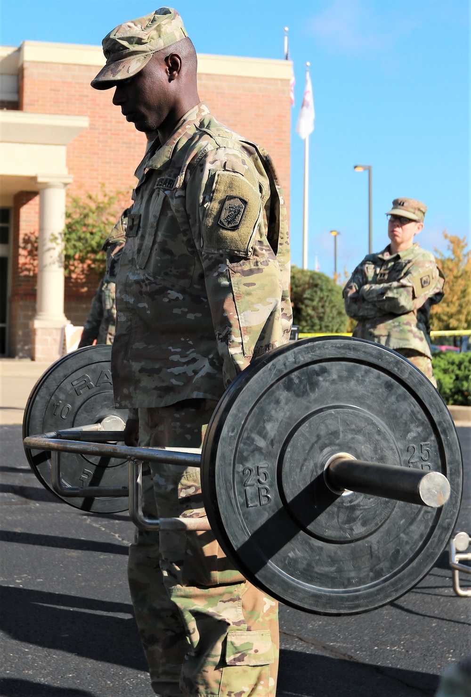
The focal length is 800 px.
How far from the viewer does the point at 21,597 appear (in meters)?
3.96

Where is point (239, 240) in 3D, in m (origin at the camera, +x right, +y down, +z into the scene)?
(0.01, -0.28, 2.04)

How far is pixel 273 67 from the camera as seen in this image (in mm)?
24578

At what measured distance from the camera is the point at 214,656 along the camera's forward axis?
2.09m

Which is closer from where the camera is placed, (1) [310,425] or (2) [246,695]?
(1) [310,425]

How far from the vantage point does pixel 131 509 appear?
6.48 feet

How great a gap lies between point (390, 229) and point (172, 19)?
11.2 feet

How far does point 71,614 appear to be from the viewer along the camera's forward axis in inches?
147

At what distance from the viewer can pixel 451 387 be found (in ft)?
38.9

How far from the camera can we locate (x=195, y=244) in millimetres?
2184

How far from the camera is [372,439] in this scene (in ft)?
5.96

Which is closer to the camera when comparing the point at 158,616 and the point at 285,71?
the point at 158,616

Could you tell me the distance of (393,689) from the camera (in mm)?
2945

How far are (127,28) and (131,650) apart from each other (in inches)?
94.7

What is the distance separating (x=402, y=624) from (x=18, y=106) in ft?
75.6

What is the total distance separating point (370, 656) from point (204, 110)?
2.23 meters

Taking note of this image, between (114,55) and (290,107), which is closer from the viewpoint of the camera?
(114,55)

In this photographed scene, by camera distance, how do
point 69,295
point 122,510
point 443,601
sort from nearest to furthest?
point 122,510
point 443,601
point 69,295

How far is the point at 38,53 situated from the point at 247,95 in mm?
6267

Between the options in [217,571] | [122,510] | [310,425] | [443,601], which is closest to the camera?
[310,425]

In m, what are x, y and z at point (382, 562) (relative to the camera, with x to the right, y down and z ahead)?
(0.33, 0.47, 1.78)

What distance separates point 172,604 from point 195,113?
1.47 metres

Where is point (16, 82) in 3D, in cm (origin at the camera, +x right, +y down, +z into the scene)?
(-651, -790, 2386)
